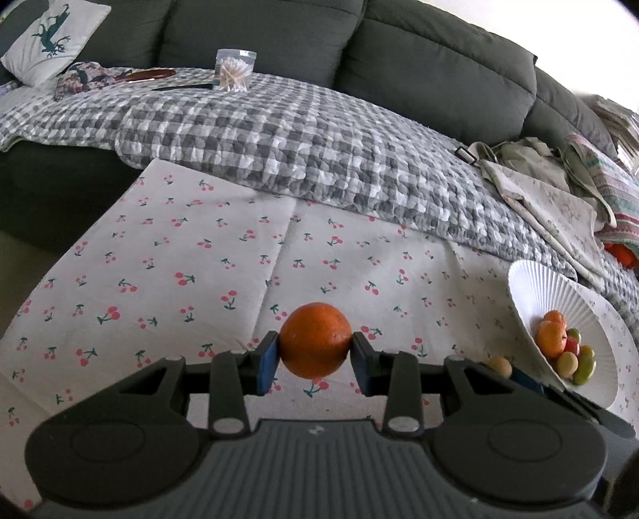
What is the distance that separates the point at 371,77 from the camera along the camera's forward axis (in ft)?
2.229

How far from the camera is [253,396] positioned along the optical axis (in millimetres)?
168

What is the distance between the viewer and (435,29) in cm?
60.7

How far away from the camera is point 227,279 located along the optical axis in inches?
9.02

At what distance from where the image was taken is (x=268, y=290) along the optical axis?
0.761 ft

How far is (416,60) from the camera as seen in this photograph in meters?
0.643

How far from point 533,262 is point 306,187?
301mm

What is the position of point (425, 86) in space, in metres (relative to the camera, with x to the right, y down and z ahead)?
(0.301, -0.496, 0.662)

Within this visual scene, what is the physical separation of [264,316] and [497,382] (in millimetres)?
170

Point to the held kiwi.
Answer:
[500,365]

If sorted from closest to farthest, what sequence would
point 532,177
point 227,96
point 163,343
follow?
point 163,343 < point 227,96 < point 532,177

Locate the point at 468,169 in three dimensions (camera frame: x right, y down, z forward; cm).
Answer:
(26.8, -17.3, 45.4)

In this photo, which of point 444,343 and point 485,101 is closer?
point 444,343

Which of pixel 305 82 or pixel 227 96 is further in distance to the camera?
pixel 305 82

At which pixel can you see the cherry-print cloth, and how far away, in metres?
(179, 260), 0.230 metres

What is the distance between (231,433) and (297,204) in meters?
0.289

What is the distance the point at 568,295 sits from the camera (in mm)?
294

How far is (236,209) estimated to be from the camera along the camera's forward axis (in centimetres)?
29.8

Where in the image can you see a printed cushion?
(52, 38)

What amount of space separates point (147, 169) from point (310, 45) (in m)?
0.640

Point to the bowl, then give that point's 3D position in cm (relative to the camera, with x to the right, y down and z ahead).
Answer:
(531, 288), at (26.0, 2.4, 29.0)
